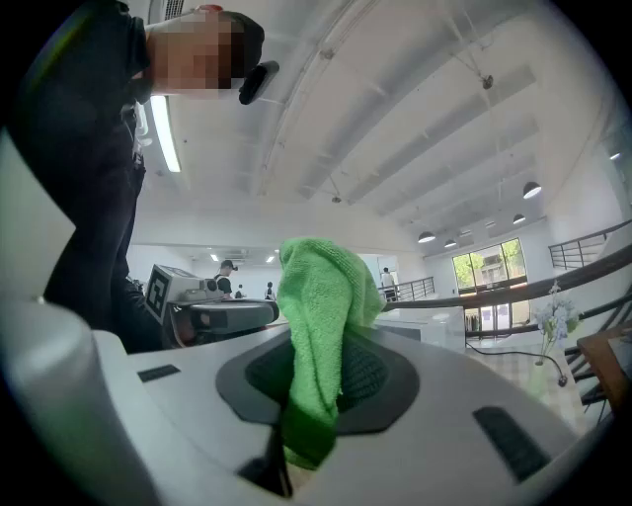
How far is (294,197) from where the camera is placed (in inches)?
142.34

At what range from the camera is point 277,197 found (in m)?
3.445

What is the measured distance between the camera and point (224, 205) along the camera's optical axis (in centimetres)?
293.0

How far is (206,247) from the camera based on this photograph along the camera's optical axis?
8.848 ft

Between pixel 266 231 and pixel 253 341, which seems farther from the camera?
pixel 266 231

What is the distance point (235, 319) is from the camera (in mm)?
142

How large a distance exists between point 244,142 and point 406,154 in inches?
126.14

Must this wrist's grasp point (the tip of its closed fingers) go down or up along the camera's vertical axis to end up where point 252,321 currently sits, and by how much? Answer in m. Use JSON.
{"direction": "down", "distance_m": 0.026}

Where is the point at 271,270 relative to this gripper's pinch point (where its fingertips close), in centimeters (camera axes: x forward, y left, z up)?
(422.8, 137.6, -52.0)

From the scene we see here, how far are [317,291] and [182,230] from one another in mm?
3731

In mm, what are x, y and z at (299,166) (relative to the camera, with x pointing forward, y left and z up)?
(2800, 360, 1725)

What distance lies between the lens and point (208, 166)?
2.267 meters

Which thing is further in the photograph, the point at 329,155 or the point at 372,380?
the point at 329,155

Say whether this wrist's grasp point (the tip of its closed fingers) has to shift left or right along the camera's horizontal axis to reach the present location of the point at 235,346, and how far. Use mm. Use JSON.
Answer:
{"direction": "left", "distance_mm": 34}

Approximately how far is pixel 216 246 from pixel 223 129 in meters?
2.149

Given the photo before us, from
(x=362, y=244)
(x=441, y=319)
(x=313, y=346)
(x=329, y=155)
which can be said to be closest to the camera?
(x=313, y=346)

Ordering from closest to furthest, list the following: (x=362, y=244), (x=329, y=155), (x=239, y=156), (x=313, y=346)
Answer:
(x=313, y=346)
(x=239, y=156)
(x=329, y=155)
(x=362, y=244)

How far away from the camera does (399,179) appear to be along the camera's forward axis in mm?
3292

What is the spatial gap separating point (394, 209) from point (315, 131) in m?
3.345

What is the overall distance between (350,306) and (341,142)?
3111 millimetres

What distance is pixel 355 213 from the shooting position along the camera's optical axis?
4293 millimetres

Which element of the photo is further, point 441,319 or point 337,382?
point 441,319

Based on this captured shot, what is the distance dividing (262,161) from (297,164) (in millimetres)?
717

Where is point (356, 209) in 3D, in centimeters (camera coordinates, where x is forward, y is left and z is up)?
(434.8, -119.8, 127.4)

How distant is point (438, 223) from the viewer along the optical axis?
187.88 inches

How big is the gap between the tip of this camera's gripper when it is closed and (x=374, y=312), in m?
0.052

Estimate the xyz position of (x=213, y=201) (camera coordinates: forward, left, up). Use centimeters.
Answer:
(285.3, 230.5, 111.4)
